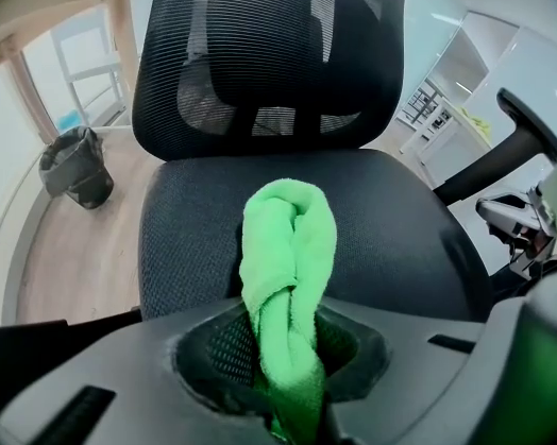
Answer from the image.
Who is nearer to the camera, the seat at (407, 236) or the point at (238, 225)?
the point at (238, 225)
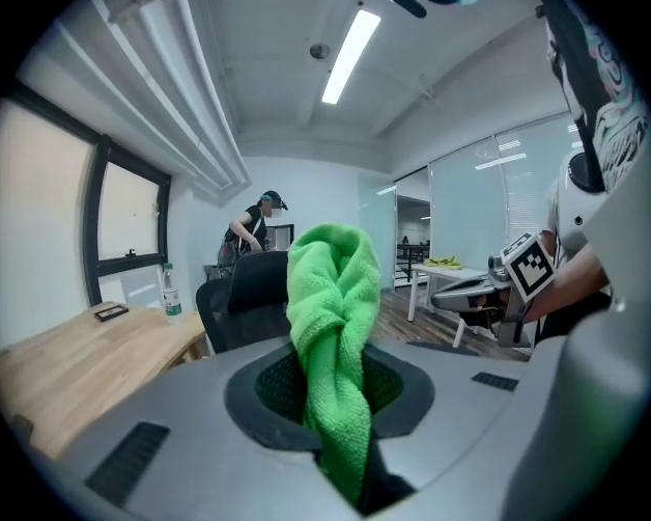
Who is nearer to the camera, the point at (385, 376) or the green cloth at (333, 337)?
the point at (385, 376)
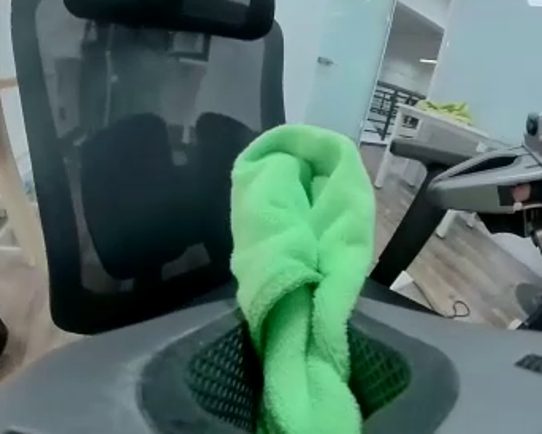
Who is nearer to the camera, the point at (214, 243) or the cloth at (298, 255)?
the cloth at (298, 255)
